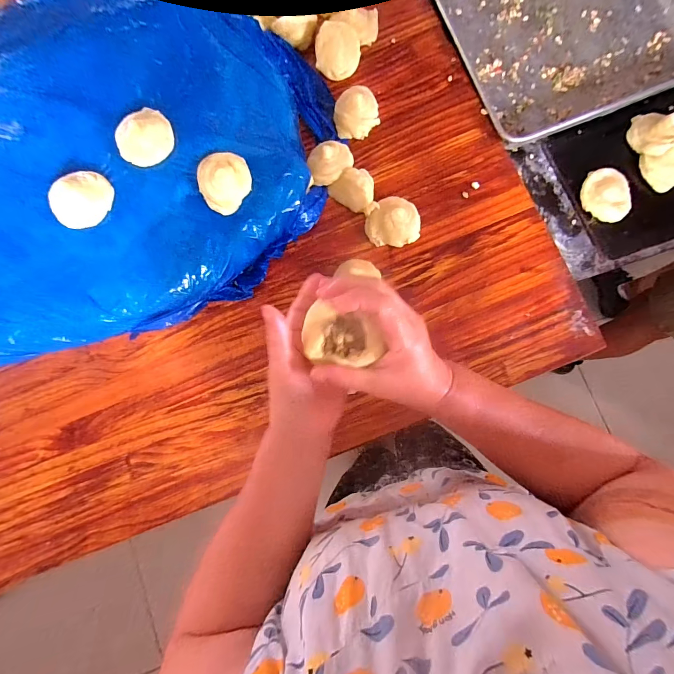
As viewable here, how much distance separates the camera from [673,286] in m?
0.739

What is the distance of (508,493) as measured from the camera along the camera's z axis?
0.270 meters

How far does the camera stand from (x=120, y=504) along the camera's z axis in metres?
0.557

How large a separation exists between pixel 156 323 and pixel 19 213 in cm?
23.4

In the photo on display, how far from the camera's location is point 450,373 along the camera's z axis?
0.305 metres

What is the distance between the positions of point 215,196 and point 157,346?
270 mm

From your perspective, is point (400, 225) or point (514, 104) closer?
point (400, 225)

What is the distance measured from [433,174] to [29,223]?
630 millimetres

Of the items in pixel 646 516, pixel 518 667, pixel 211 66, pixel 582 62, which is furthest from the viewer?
pixel 582 62

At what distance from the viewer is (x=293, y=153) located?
535 millimetres

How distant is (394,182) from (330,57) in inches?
9.80

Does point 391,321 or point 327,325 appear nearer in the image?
point 391,321

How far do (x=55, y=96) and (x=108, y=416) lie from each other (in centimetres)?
50.9

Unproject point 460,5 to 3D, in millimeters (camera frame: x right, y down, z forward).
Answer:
(236, -632, 644)

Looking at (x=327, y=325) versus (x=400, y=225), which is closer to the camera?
(x=327, y=325)

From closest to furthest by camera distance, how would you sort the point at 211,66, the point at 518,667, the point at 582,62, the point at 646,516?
the point at 518,667 < the point at 646,516 < the point at 211,66 < the point at 582,62

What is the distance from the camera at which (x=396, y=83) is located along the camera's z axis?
0.605 meters

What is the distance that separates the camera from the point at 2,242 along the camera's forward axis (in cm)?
49.6

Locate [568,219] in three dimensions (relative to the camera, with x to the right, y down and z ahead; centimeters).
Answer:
(40.8, -20.7, 58.8)

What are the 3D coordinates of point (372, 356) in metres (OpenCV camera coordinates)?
(0.030, 0.016, 0.279)

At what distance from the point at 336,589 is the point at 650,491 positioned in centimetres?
24.5

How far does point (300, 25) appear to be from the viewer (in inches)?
23.46

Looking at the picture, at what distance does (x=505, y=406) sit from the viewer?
30.7cm
